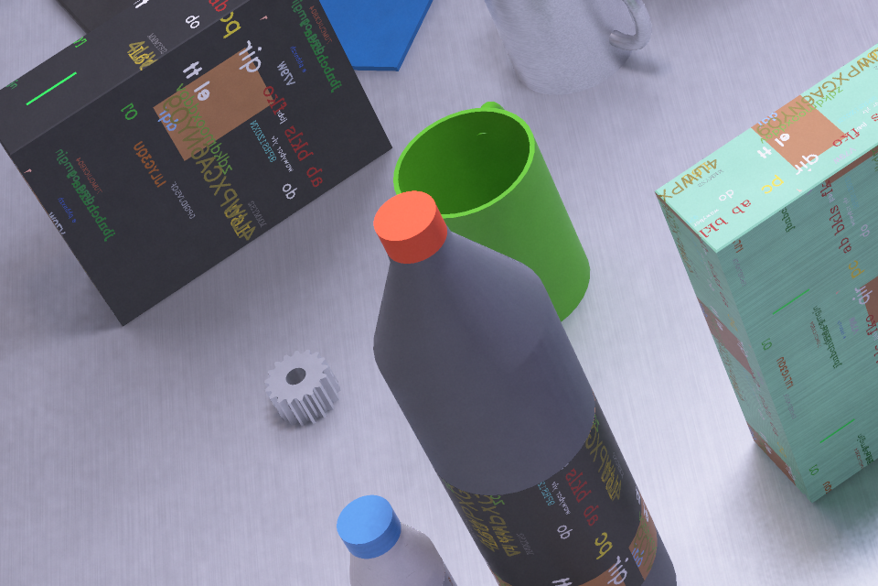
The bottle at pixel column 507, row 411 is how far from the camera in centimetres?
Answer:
117 centimeters
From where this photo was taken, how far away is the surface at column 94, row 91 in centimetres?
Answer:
151 centimeters
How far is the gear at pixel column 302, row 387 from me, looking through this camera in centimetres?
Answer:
149 centimeters
